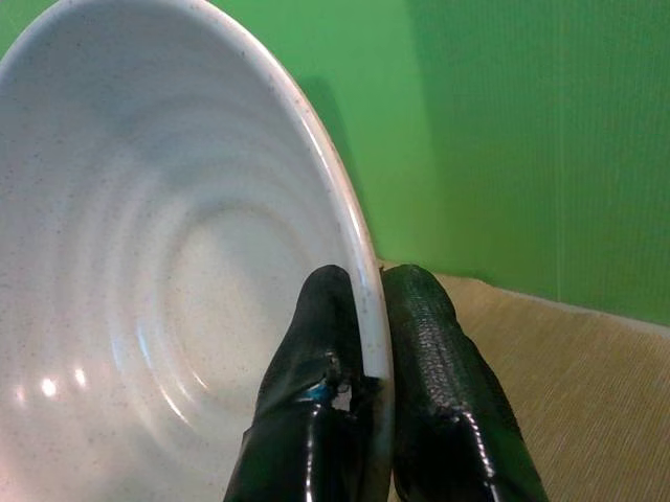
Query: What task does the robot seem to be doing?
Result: It seems to be gripping a piece of tableware by its rim to pick it up or move it.
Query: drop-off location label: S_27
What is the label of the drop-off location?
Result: S_27
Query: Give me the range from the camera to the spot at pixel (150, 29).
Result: About 3.9 inches
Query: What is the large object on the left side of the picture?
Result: It is a pale, speckled bowl with rings on its inside.
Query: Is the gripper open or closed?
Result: Closed on a rim
